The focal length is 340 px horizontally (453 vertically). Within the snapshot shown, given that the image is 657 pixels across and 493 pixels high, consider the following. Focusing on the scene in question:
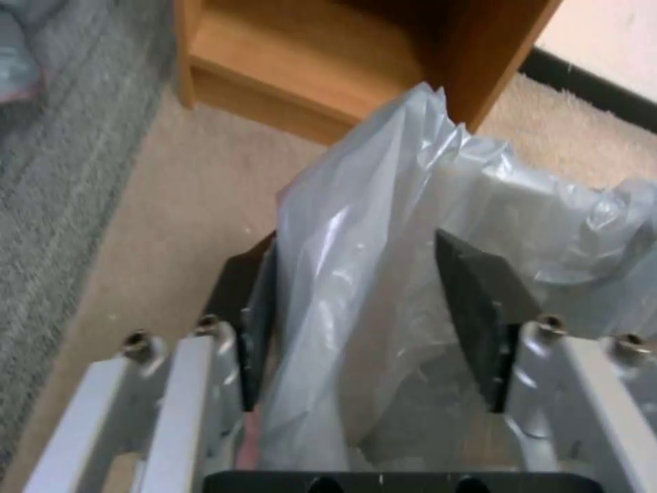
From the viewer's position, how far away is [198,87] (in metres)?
0.46

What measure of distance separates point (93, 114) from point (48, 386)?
0.846 feet

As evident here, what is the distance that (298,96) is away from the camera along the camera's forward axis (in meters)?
0.45

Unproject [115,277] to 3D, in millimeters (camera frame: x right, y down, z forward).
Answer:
(-234, 26, 362)

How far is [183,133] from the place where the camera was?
17.85 inches

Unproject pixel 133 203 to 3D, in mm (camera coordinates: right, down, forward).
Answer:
(-235, -39, 399)

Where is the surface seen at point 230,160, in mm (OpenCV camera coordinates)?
(-135, -88, 457)

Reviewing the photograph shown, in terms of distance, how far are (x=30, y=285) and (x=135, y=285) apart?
9.7 centimetres

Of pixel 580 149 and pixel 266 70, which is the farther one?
pixel 580 149

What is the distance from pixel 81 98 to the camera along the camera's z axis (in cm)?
43.0

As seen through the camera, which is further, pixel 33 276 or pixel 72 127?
pixel 72 127

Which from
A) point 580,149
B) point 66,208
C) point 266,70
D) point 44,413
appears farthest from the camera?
point 580,149

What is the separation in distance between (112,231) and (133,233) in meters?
0.02

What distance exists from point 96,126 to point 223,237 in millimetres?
198

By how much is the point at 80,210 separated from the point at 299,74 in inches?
11.67

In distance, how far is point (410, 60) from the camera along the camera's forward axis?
54.3 cm

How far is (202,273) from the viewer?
391 mm

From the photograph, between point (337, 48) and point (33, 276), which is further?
point (337, 48)

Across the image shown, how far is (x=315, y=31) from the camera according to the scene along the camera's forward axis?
19.77 inches

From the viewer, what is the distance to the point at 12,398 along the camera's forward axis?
29.9cm

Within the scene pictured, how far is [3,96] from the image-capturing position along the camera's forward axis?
336 millimetres

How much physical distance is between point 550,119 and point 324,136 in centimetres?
56.1

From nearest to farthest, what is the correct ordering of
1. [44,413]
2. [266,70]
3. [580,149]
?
[44,413], [266,70], [580,149]
